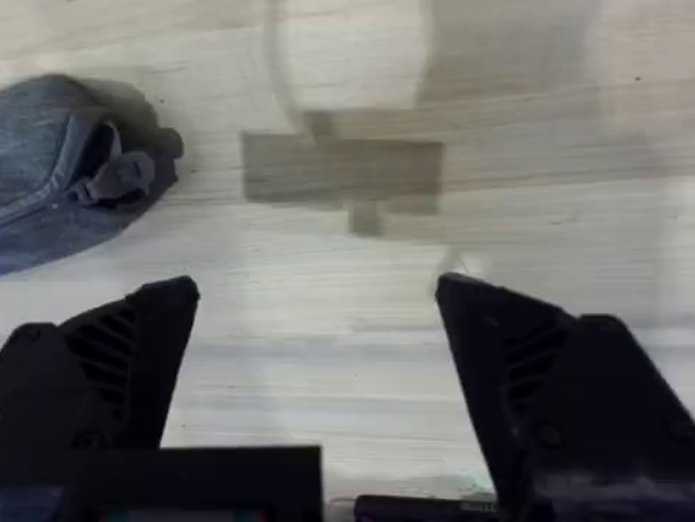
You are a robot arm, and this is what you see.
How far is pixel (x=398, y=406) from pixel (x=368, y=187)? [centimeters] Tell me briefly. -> Close to 15.7 cm.
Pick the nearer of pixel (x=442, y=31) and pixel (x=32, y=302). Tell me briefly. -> Pixel (x=442, y=31) is nearer the lens.
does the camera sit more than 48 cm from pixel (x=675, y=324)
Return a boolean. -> false
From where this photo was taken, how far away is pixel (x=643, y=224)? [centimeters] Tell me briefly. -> Maybe 27.1 cm.
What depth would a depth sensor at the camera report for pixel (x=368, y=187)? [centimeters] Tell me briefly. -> Approximately 27.8 cm.
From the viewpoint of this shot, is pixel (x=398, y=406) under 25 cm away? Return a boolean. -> false
